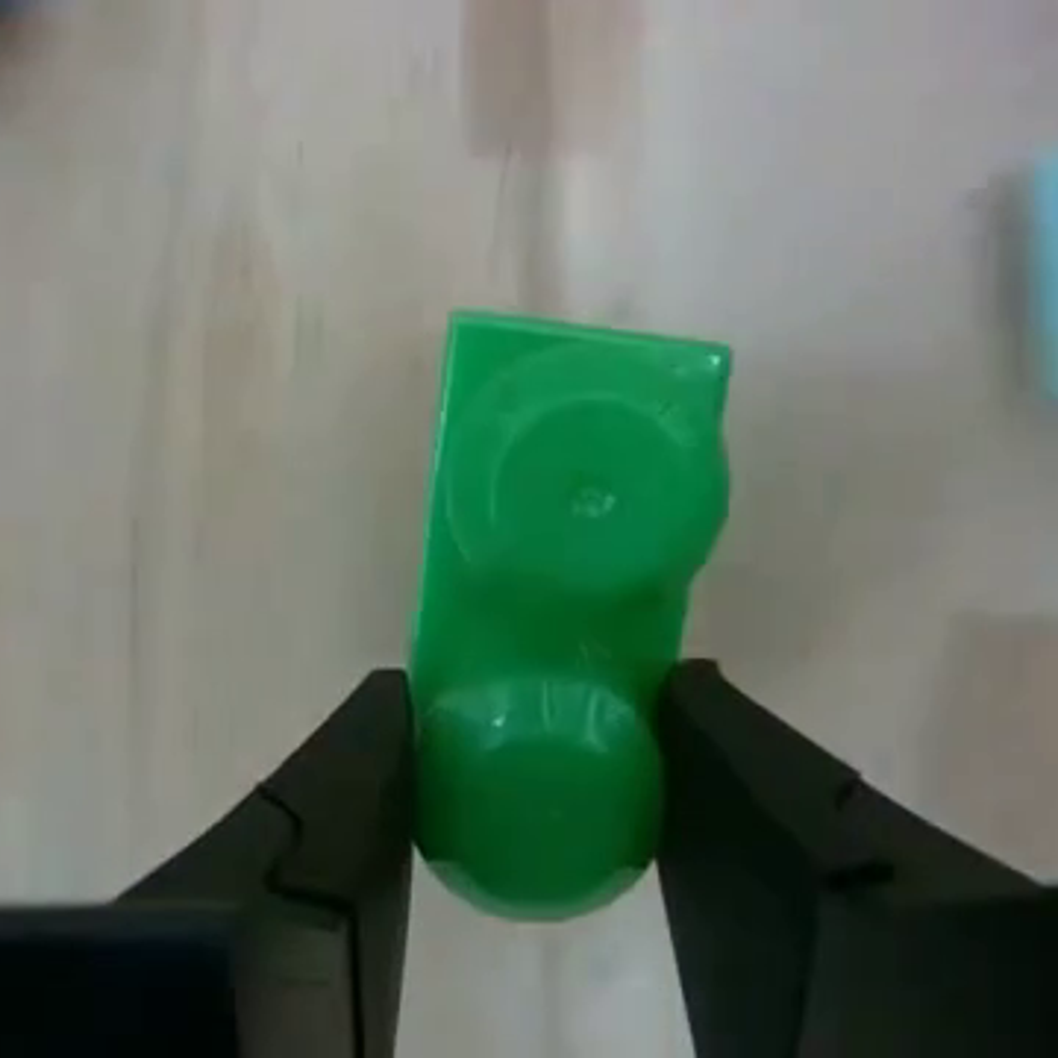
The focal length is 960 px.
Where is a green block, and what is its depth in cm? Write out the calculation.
Location: (577, 592)
Endpoints: (529, 921), (597, 331)
Size in pixels = sqrt((597 - 529)^2 + (921 - 331)^2) = 594 px
True size: about 5.9 cm
Distance = focal length * true size / size in pixels = 960 * 5.9 / 594 = 9.5 cm
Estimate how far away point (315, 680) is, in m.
0.135
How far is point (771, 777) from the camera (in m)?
0.075
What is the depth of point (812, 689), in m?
0.139
